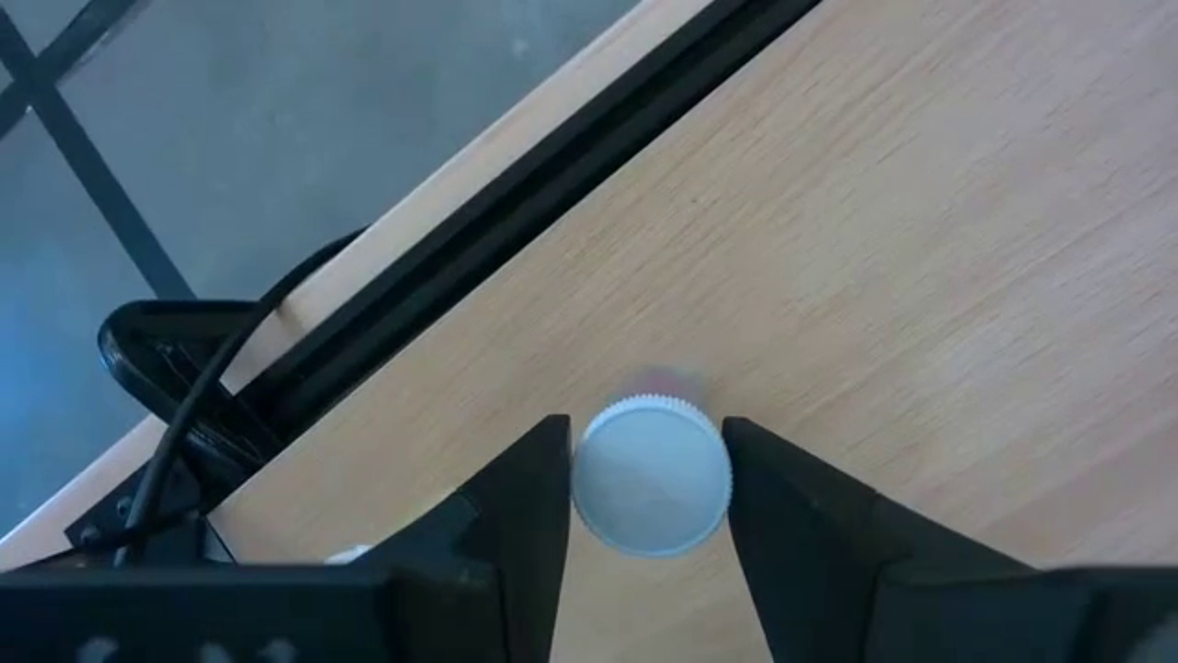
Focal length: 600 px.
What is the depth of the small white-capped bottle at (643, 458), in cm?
9.8
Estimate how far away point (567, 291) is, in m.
0.166
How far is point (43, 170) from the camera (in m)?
1.401
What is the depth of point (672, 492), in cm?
9.6
